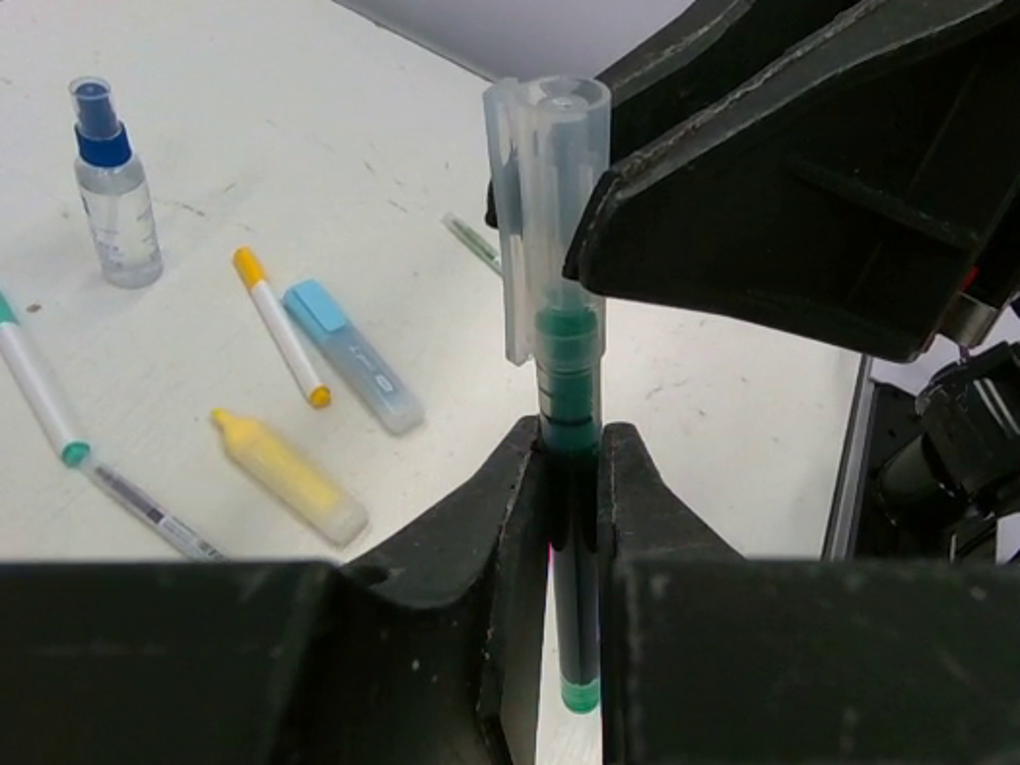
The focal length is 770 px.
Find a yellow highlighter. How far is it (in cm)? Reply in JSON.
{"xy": [269, 461], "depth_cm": 40.3}
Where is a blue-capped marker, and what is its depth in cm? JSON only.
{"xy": [313, 307], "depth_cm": 46.2}
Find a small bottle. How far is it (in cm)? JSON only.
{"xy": [109, 171], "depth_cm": 38.8}
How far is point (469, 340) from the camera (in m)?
0.505
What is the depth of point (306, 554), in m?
0.392
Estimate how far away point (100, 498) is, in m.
0.376
